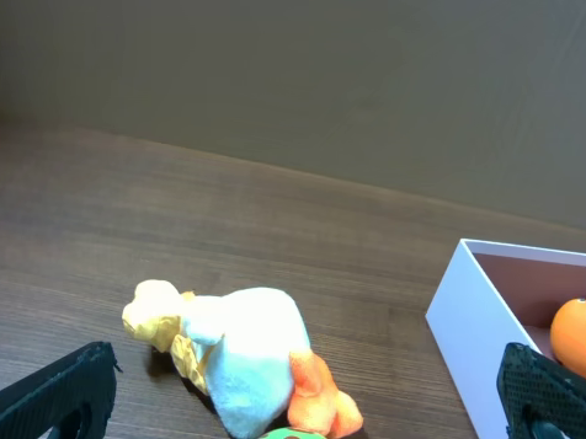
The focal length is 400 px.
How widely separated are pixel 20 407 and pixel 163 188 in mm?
468

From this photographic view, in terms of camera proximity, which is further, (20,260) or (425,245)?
(425,245)

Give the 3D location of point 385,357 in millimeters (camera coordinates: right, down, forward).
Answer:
(78, 115, 329)

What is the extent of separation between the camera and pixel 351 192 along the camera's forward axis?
0.593 m

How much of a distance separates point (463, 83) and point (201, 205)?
1.277 ft

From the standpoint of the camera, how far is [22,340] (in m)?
0.292

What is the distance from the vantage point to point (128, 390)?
0.888 ft

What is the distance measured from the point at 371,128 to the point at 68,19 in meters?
0.453

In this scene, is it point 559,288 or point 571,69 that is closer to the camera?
point 559,288

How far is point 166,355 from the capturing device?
0.299m

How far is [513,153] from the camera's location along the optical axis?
57.7 cm

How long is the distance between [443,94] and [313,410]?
0.470 meters

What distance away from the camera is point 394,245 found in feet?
1.591

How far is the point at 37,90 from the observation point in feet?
2.042

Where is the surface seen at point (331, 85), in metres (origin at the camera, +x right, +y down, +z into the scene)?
(0.055, -0.189, 0.564)

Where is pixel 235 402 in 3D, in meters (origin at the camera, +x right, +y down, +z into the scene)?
(-0.034, 0.111, 0.242)

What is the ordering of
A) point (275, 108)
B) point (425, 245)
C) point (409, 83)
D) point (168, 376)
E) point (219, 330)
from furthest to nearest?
point (275, 108)
point (409, 83)
point (425, 245)
point (168, 376)
point (219, 330)

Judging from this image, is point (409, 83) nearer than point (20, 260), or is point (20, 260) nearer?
point (20, 260)

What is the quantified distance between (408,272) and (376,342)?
122mm

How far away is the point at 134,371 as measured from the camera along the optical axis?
0.283m

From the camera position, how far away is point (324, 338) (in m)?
0.337

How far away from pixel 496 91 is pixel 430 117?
94mm

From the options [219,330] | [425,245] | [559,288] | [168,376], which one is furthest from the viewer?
[425,245]
